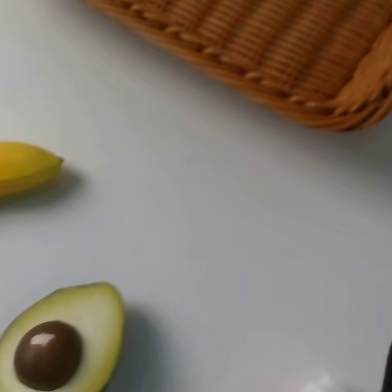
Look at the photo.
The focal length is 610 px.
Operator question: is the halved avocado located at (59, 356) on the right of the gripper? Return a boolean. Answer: false
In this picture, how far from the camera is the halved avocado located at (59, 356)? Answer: 0.320 m
